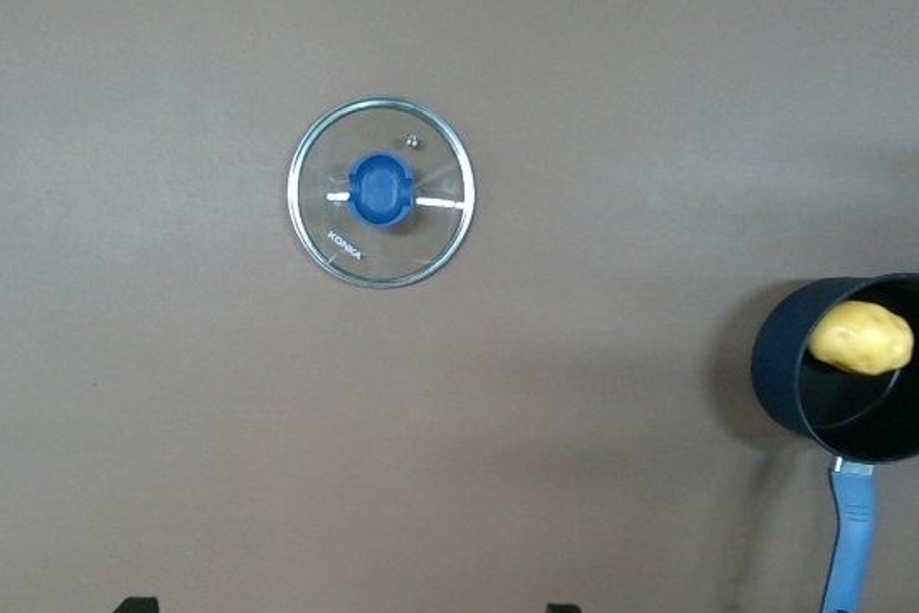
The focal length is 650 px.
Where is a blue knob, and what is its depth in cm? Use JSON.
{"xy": [379, 177], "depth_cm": 55.2}
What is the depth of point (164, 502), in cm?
66.3
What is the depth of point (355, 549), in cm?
67.7
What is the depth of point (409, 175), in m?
0.555
